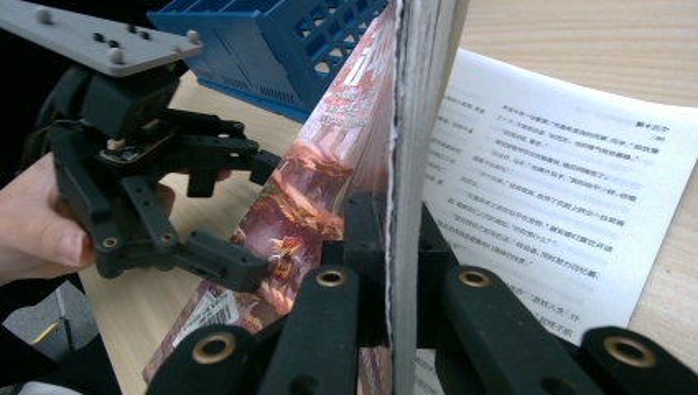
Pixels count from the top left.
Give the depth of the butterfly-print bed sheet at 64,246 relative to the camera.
I don't see the butterfly-print bed sheet anywhere in the frame.
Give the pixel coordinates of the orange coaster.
I can't find the orange coaster in this picture.
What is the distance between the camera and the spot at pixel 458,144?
~0.226 metres.
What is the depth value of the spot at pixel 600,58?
~0.224 metres.
